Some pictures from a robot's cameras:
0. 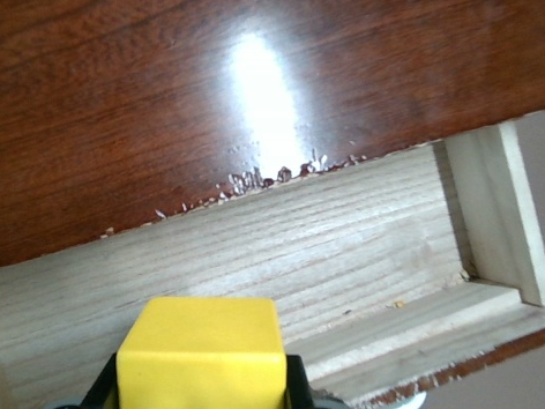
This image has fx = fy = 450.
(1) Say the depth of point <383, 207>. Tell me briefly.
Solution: Close to 29.5 cm.
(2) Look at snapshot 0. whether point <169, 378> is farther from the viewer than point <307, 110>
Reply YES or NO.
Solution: NO
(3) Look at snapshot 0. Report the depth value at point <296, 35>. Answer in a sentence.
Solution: Its depth is about 19.6 cm.
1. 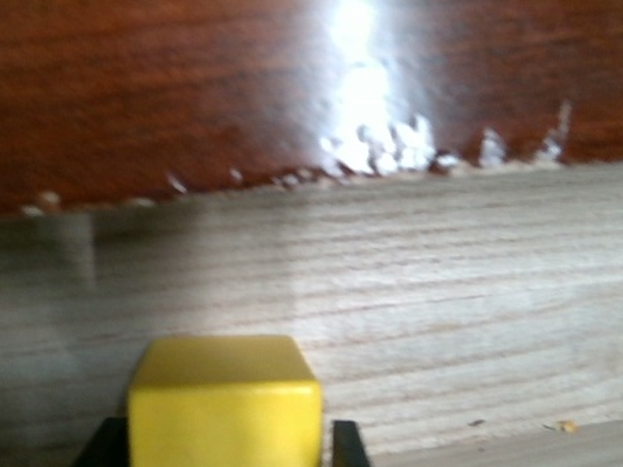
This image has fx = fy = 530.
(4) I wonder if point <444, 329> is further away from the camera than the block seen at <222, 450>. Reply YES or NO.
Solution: YES
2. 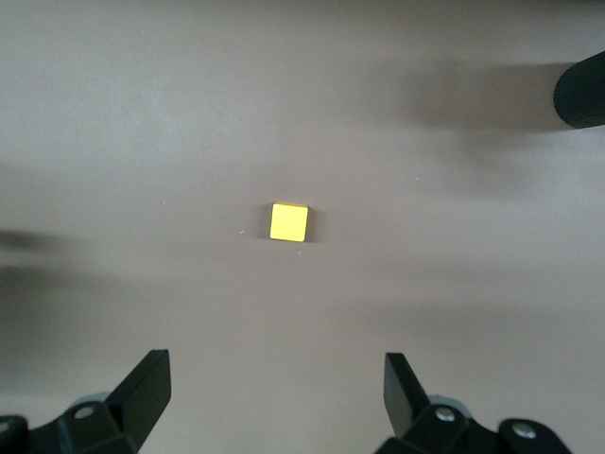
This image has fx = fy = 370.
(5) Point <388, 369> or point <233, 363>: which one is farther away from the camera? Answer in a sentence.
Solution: Point <233, 363> is farther.
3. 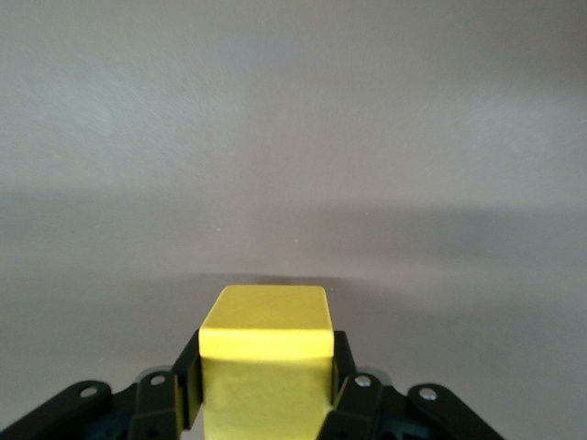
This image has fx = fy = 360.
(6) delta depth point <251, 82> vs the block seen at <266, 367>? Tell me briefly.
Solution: by 6.2 cm
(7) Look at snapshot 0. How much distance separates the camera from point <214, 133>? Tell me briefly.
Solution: About 18.7 cm.
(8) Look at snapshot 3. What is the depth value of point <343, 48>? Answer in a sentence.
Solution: Its depth is about 18.9 cm.
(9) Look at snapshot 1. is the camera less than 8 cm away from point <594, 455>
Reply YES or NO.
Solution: NO
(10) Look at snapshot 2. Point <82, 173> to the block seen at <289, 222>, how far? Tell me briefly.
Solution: About 33.8 cm.
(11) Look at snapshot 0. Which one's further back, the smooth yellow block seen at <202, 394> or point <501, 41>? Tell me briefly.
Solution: Point <501, 41>.
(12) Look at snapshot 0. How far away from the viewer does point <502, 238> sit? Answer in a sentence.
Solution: The camera is 28.0 cm from point <502, 238>.
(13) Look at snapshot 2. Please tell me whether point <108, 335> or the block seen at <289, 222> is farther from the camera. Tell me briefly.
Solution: Looks like point <108, 335>.
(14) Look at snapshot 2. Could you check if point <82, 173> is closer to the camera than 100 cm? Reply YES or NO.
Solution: YES
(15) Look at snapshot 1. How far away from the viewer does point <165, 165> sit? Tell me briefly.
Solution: 8.8 cm.
